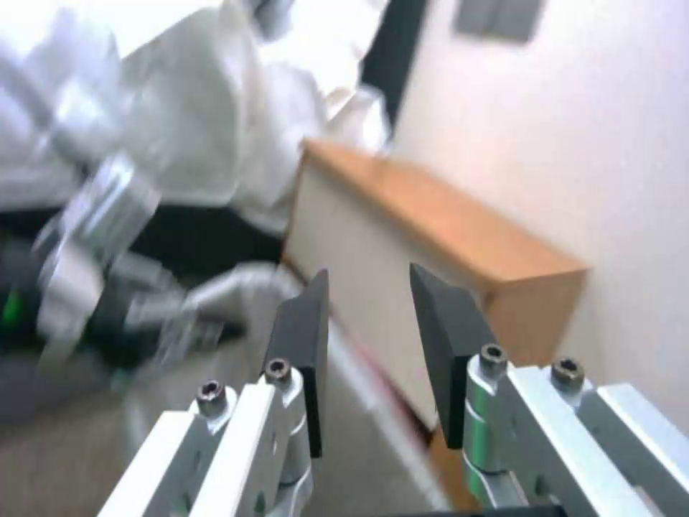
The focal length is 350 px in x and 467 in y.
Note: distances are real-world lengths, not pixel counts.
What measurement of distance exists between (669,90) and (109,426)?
967mm

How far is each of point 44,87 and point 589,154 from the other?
77.4 cm

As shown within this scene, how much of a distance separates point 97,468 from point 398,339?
49.6 centimetres

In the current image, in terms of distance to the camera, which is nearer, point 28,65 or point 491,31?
point 28,65

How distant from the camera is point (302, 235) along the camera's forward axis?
2.026 feet

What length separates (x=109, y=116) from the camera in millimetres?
447

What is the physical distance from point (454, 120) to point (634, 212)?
0.353 metres

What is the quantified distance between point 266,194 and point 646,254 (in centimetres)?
62.4

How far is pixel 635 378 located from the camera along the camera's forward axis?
53.2 cm

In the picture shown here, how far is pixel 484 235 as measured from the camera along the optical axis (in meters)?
0.494

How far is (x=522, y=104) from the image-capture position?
0.652 meters

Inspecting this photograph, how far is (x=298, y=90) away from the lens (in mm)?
664

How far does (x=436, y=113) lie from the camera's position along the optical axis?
0.793m

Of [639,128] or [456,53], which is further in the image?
[456,53]

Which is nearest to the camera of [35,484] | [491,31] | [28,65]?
[28,65]

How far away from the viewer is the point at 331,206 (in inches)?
21.67

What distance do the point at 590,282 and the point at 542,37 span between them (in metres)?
0.335

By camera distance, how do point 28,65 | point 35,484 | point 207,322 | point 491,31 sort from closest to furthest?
point 207,322
point 28,65
point 35,484
point 491,31

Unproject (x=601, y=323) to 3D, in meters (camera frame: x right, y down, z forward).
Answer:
(0.418, 0.076, 0.565)

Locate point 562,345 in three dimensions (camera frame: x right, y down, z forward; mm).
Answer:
(382, 110, 609)

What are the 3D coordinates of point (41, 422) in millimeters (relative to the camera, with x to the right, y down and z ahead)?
(-494, 197, 564)

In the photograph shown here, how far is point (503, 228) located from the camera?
1.904 ft
